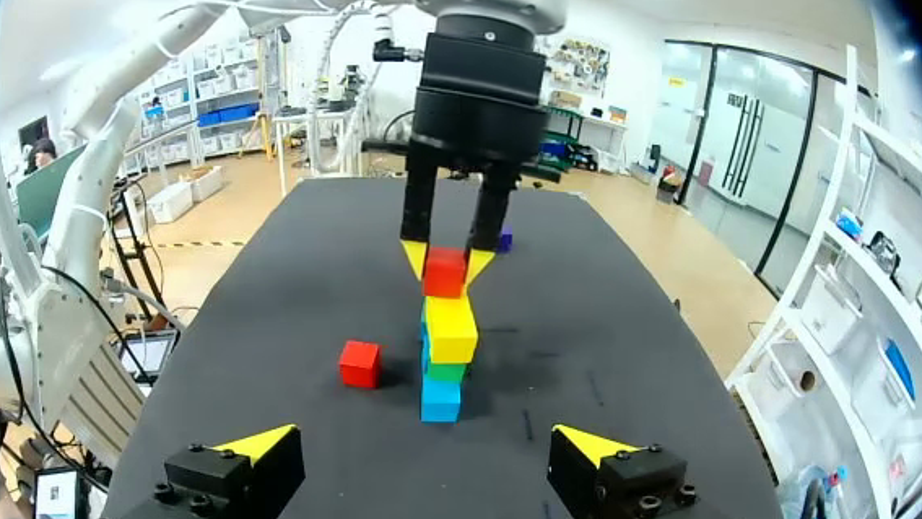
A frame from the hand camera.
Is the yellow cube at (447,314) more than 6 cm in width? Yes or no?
No.
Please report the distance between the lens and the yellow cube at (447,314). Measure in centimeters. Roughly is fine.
26
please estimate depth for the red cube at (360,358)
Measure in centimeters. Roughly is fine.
30
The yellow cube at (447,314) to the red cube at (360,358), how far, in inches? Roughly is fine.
4
